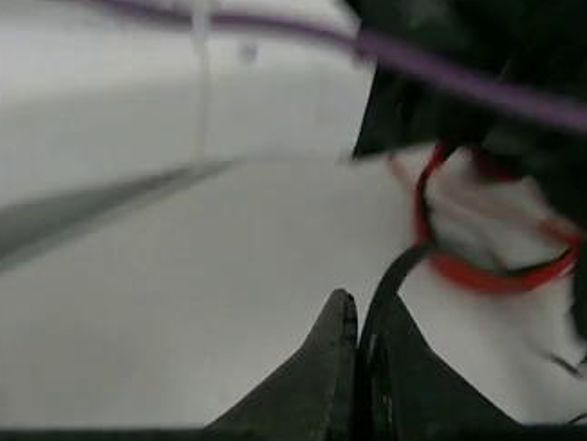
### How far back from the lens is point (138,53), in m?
0.239

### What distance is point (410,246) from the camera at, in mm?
671

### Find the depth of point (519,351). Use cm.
59.8

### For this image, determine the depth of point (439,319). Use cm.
62.5

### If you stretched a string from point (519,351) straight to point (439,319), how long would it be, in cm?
7.4

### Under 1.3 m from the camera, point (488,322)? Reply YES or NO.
YES

